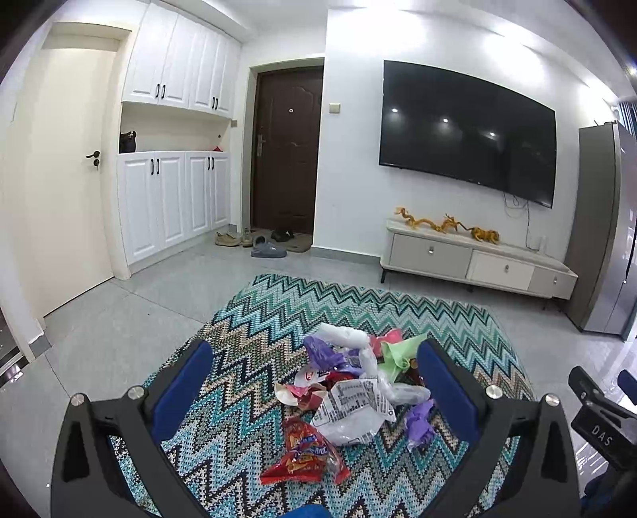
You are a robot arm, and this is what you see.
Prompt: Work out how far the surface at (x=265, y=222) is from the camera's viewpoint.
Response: 112.6 in.

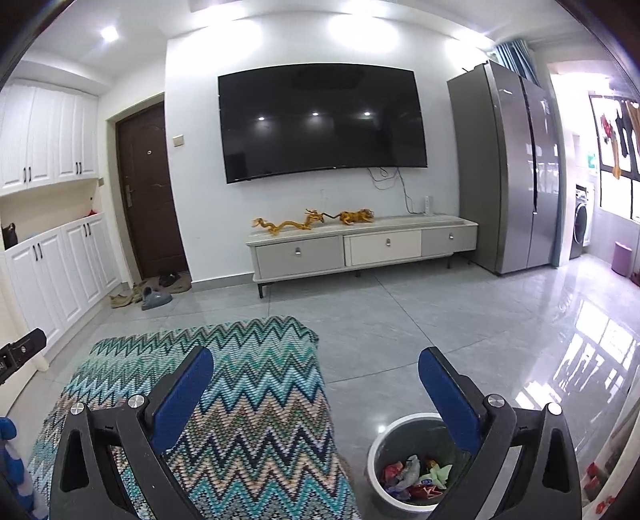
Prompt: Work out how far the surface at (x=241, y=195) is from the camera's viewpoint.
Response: 67.4 in.

